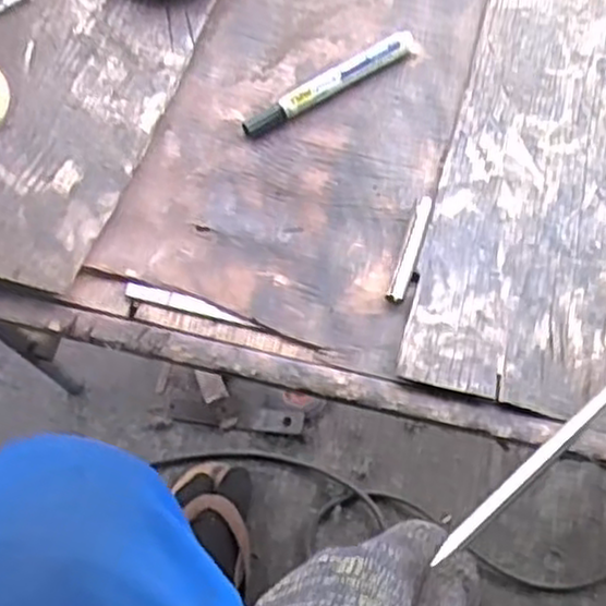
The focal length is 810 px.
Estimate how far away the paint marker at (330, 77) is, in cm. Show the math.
Opposite edges: (243, 130), (414, 38)
Physical span across the line of sight ≈ 14.0 cm
Apparent span = sqrt((414 - 243)^2 + (130 - 38)^2) = 194 px
Distance from the camera = focal length * physical span / apparent span = 810 * 14.0 / 194 = 58.5 cm
